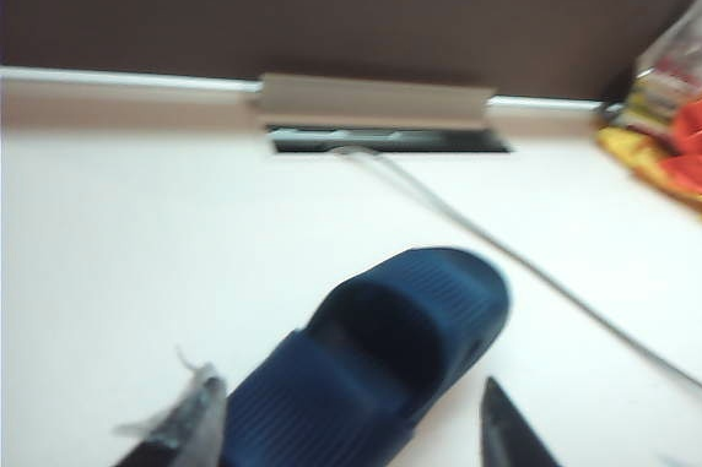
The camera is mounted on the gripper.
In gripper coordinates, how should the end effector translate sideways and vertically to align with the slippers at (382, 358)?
Left: 7 mm, down: 220 mm

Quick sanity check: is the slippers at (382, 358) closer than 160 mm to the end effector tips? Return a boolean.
False

